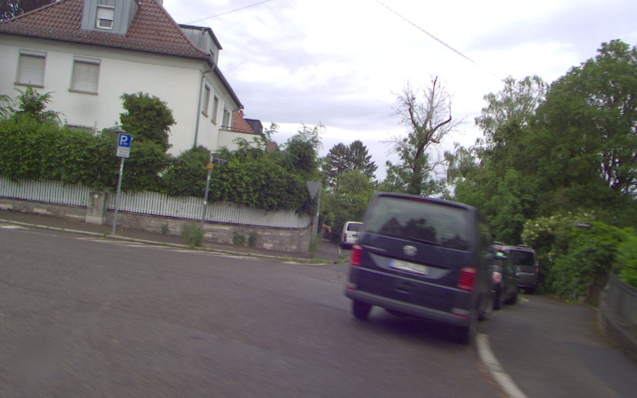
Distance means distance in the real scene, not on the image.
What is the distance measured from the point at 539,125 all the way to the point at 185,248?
19.3m

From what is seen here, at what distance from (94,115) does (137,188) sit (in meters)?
7.35

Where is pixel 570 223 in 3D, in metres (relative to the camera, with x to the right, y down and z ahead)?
(9.34, 0.88, 17.69)

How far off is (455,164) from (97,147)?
3352 cm

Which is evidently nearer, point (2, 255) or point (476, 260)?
point (476, 260)

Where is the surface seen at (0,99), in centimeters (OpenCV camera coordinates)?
(-1497, -451, 2250)

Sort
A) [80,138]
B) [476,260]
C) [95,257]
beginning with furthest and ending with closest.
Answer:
[80,138], [95,257], [476,260]

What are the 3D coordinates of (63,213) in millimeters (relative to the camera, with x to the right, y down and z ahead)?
(-9482, 541, 17703)

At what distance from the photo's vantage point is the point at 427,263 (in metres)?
6.42

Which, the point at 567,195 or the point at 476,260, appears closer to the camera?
the point at 476,260

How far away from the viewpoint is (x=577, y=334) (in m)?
8.84

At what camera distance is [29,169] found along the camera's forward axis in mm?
17489

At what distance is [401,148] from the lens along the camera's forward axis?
130ft

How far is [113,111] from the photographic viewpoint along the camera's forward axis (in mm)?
22648

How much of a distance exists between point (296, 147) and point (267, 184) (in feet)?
10.4

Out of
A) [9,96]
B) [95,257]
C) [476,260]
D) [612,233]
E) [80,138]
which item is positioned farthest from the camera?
[9,96]

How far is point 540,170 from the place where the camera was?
73.7 ft

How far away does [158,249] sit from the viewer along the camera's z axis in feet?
41.2

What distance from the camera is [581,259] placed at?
16669 mm

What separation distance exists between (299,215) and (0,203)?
11.6 meters

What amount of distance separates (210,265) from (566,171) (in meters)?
18.6

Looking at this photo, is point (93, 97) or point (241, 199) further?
point (93, 97)

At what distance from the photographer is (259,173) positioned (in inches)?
730
